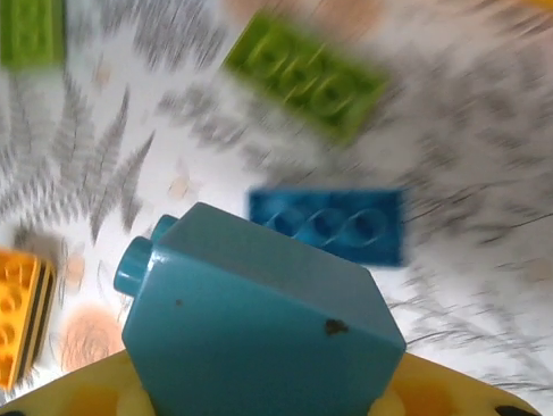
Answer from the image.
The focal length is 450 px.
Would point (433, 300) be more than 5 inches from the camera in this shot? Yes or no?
yes

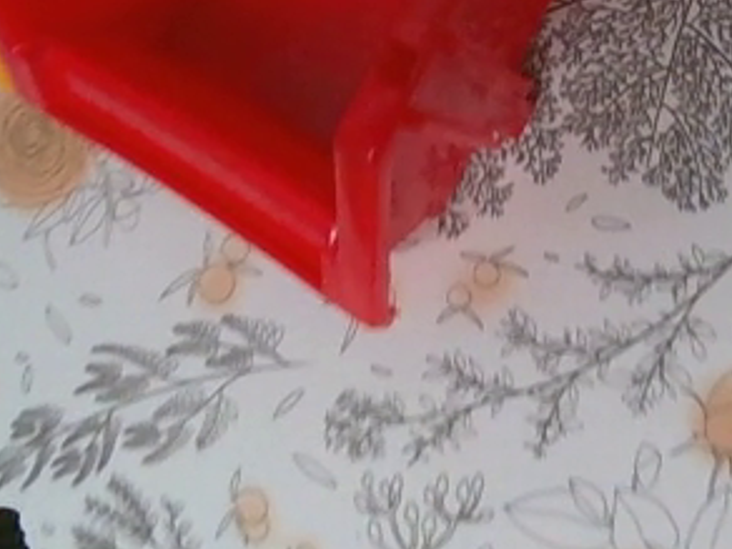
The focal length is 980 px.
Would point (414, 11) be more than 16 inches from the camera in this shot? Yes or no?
no

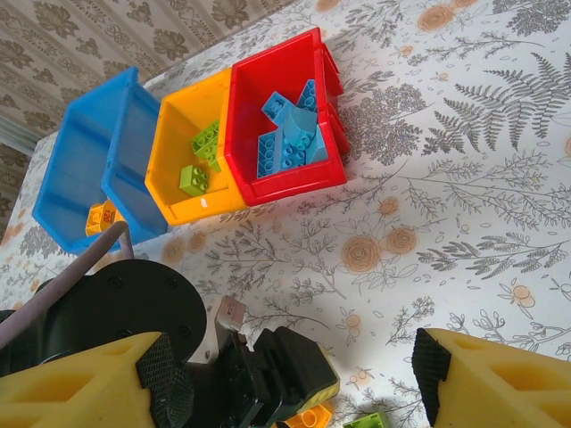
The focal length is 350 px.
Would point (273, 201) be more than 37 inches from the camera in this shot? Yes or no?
no

